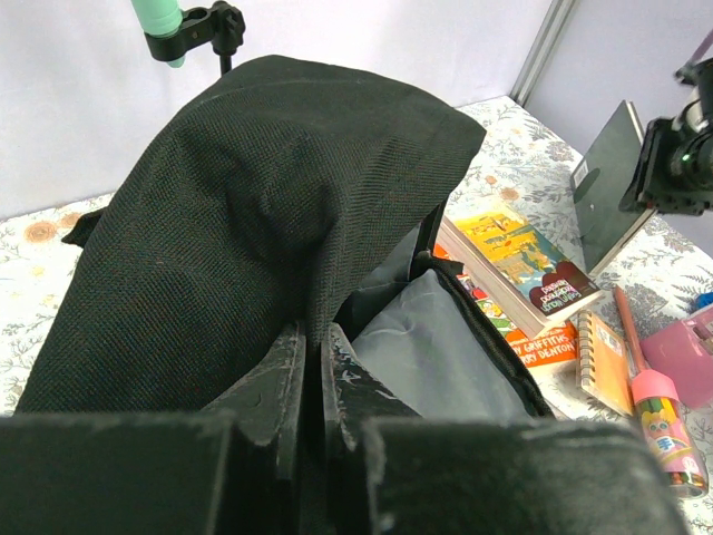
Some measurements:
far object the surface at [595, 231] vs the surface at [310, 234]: the surface at [595, 231]
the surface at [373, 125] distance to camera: 14.5 cm
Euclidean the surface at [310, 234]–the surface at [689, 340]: 59.3 cm
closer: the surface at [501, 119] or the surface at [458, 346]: the surface at [458, 346]
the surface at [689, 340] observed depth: 56.7 cm
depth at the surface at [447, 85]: 86.7 cm
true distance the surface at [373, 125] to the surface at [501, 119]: 85.4 cm
